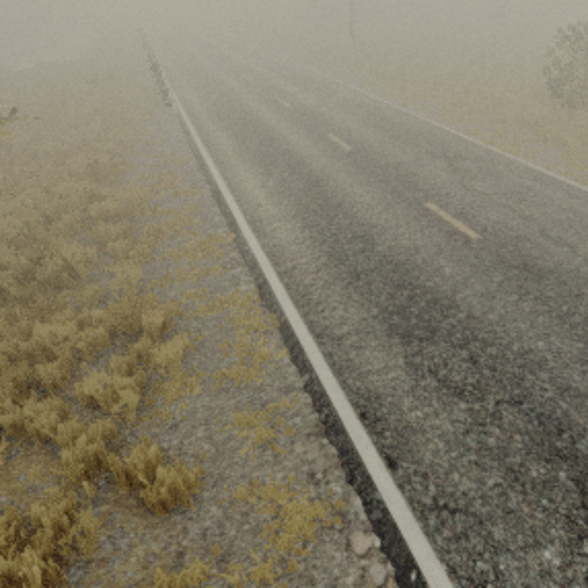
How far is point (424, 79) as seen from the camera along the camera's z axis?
28.6 m

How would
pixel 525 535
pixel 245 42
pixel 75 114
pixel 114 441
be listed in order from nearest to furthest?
1. pixel 525 535
2. pixel 114 441
3. pixel 75 114
4. pixel 245 42

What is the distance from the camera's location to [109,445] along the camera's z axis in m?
7.97

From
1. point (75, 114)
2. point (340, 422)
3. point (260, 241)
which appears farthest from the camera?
point (75, 114)

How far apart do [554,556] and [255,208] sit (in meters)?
10.4

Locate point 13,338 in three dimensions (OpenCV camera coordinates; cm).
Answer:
(-389, 59, 1049)

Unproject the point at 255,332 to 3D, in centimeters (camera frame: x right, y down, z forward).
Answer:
(-47, 52, 984)

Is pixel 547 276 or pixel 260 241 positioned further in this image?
pixel 260 241

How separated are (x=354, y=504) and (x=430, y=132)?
15079mm

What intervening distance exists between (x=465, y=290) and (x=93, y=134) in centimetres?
1654

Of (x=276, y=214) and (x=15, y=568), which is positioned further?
(x=276, y=214)

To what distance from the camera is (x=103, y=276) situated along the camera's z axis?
12.4 metres

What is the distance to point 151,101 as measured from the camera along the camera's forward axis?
2960 centimetres

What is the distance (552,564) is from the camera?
5.18m

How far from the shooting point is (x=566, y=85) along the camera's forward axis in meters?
21.4

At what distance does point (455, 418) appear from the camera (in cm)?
704

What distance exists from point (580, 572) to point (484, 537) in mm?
851

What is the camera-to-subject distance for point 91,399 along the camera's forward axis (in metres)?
8.71

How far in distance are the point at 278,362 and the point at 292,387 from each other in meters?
0.64

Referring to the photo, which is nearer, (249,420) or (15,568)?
(15,568)

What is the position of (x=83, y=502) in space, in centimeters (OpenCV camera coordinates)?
(-200, 205, 718)

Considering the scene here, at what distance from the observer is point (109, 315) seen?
10.4m
